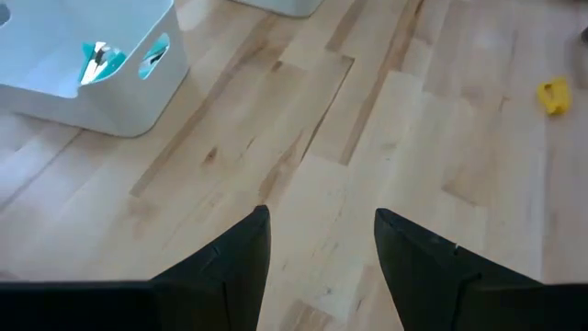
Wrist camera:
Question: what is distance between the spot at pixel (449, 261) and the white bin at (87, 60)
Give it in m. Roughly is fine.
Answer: The vector from the spot at pixel (449, 261) to the white bin at (87, 60) has a length of 0.41 meters.

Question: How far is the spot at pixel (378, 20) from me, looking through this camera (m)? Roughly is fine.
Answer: The range from the camera to the spot at pixel (378, 20) is 0.41 meters.

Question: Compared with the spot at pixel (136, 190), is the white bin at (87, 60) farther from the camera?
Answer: yep

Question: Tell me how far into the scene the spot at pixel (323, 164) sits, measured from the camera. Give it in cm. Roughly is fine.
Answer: In camera coordinates, the spot at pixel (323, 164) has a depth of 29 centimeters.

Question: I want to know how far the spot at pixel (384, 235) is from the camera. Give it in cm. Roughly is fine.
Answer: From where the picture was taken, the spot at pixel (384, 235) is about 10 centimeters away.

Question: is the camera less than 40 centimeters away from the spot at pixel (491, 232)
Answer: yep

